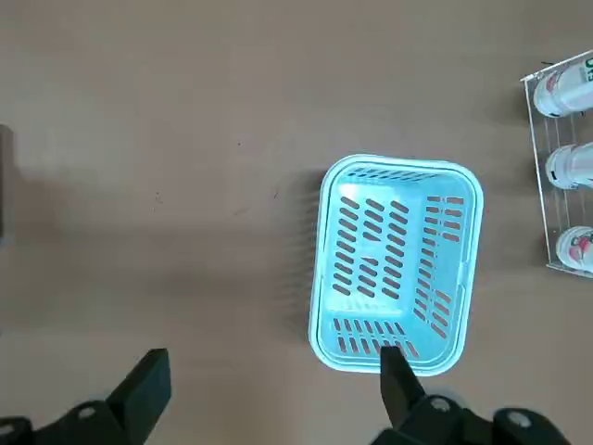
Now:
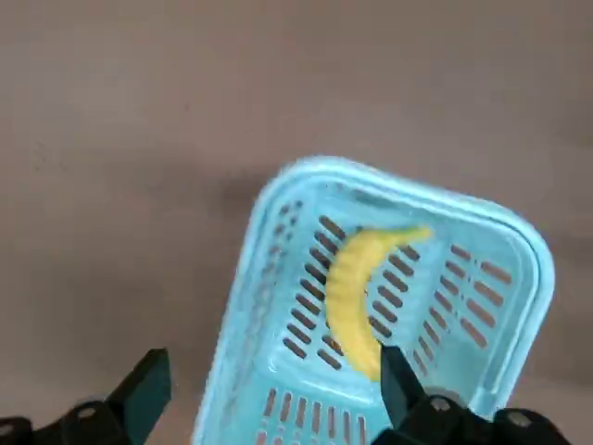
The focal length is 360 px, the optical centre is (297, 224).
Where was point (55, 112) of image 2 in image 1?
[147, 165]
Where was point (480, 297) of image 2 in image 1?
[450, 217]
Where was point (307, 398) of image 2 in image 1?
[358, 319]
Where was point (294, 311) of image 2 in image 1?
[337, 264]
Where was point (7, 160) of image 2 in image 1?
[117, 205]
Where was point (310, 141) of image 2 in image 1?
[325, 151]
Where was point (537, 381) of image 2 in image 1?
[498, 274]
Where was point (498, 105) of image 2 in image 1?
[435, 108]
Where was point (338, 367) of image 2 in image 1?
[373, 295]
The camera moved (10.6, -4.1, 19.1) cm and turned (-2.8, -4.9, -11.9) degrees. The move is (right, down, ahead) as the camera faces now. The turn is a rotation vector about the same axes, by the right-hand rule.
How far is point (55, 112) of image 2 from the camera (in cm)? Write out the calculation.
In image 1: (147, 165)
Lens distortion: small
With the camera's turn undone = (147, 165) rotated by (2.8, 4.9, 11.9) degrees = (197, 123)
Disparity in x = 197 - 55 = 142 px
Pixels from centre = 197 - 297 = -100 px
Depth = (focal length * move right - pixels from centre * move ahead) / disparity = (360 * 10.6 - (-100) * 19.1) / 142 = (3816 - (-1910)) / 142 = 5726 / 142 = 40.3 cm
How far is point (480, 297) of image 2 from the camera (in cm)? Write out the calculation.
In image 1: (450, 217)
Lens distortion: small
With the camera's turn undone = (450, 217) rotated by (2.8, 4.9, 11.9) degrees = (488, 235)
Disparity in y = 235 - 297 = -62 px
Pixels from centre = 235 - 224 = 11 px
Depth = (focal length * move down - pixels from centre * move ahead) / disparity = (360 * (-4.1) - 11 * 19.1) / (-62) = (-1476 - 210.1) / (-62) = -1686.1 / (-62) = 27.2 cm
